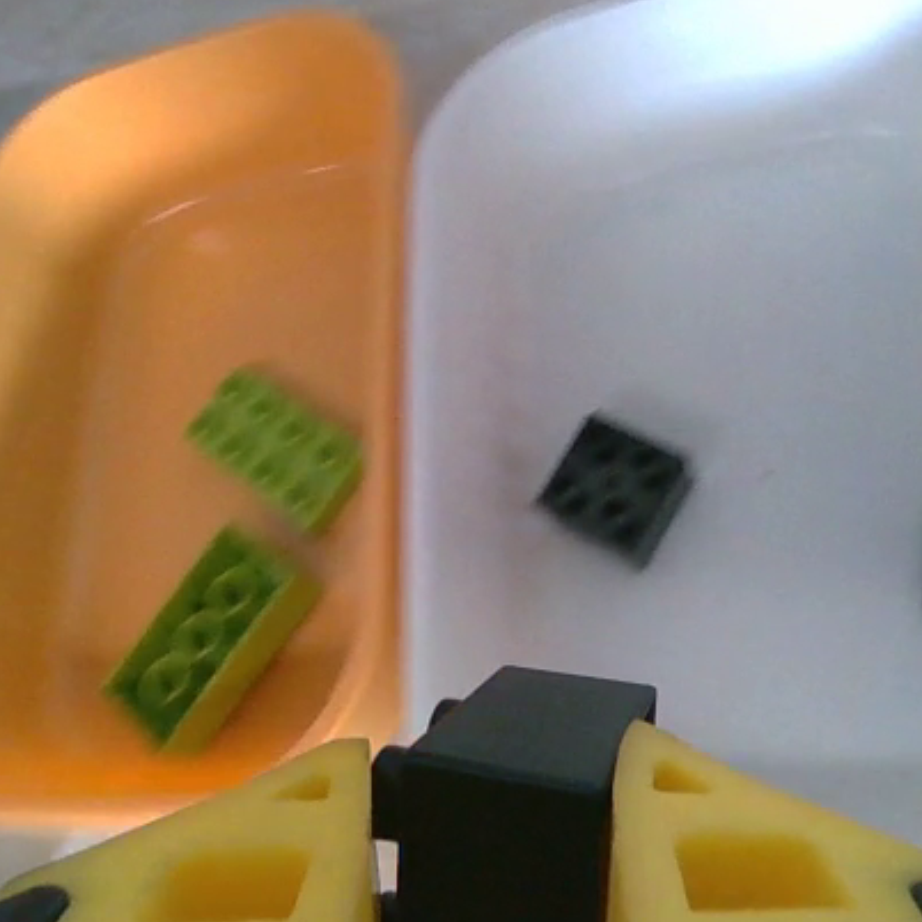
If a marble started at the orange-yellow tray seen at [189, 216] and rolled straight toward the right edge of the photo, would it cross the photo's centre line?
(A) no
(B) yes
B
If you stood opposite the camera facing the lens, which side is the white tray seen at [810, 212] on, right or left?
(A) right
(B) left
B
To move the orange-yellow tray seen at [189, 216] away from the middle of the image, do I slide it right or left?
(A) left
(B) right
A
